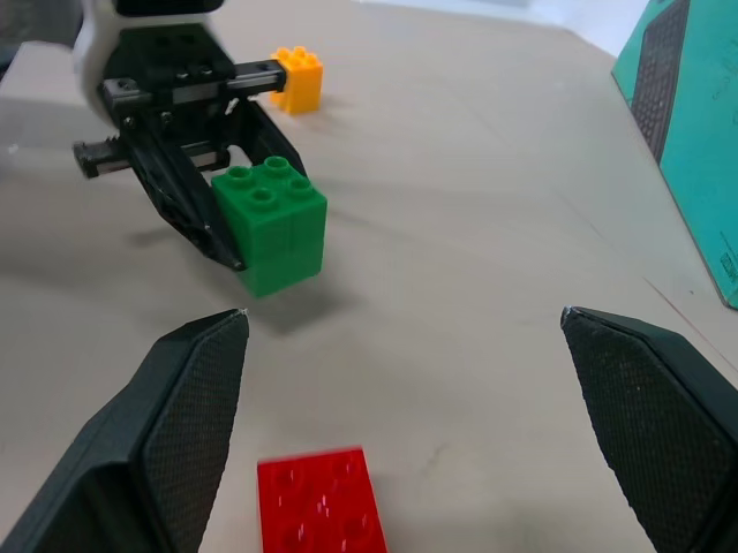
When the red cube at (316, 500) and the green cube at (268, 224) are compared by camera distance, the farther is the green cube.
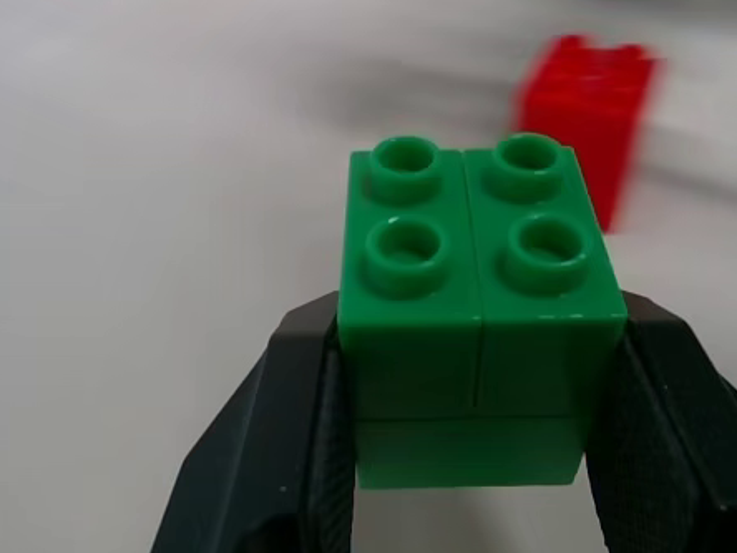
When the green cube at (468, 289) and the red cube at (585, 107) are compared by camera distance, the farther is the red cube.
